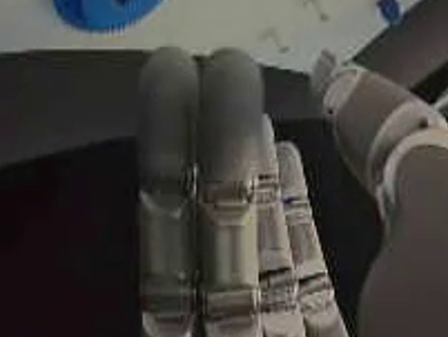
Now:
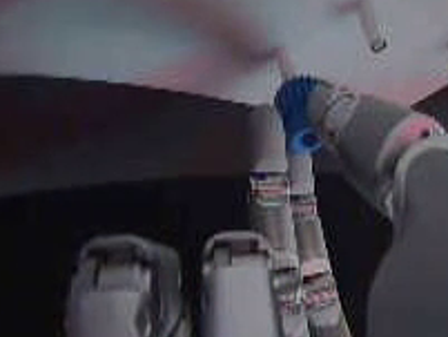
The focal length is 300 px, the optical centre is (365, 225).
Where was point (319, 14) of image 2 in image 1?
[292, 6]
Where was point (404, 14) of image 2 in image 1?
out of view
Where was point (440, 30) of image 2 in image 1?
out of view
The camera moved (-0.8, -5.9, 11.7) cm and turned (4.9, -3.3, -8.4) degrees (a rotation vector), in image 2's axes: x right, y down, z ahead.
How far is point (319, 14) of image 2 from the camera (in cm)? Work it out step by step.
In image 1: (292, 6)
Lens distortion: too large to triangulate
Depth: about 11.2 cm
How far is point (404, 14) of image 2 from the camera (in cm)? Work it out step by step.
In image 1: out of view, so can't triangulate
Depth: about 13.4 cm
